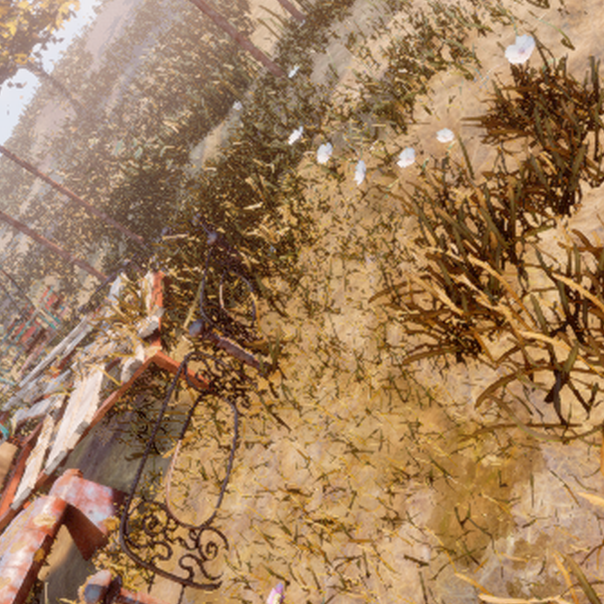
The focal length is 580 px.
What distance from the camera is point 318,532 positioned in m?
3.50

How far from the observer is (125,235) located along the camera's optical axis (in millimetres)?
18220

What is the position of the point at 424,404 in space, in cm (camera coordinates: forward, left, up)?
(330, -71, -55)

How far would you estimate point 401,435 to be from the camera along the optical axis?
10.9 ft

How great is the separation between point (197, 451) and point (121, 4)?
65.5m

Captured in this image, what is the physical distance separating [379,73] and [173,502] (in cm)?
542

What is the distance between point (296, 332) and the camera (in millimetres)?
5099

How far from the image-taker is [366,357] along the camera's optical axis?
410 centimetres

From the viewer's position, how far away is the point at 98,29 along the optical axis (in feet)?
202

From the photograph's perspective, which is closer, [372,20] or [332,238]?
[332,238]

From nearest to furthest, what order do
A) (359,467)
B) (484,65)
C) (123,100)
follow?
(359,467)
(484,65)
(123,100)

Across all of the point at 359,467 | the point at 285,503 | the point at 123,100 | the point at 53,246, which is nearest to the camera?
the point at 359,467

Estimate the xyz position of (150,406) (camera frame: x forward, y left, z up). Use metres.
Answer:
(7.30, 1.65, -1.11)

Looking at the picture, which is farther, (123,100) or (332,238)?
(123,100)

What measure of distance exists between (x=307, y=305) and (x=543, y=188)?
2350 millimetres

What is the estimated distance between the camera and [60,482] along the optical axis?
612 cm

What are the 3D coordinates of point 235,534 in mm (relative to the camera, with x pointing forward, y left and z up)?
(4248, 386, -1477)

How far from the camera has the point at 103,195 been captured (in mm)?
29239

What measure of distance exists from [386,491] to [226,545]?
58.7 inches

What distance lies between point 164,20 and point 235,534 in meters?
40.5

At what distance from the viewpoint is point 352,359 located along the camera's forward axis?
424 centimetres

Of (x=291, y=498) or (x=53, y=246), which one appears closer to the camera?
(x=291, y=498)

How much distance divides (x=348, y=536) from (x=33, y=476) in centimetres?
474
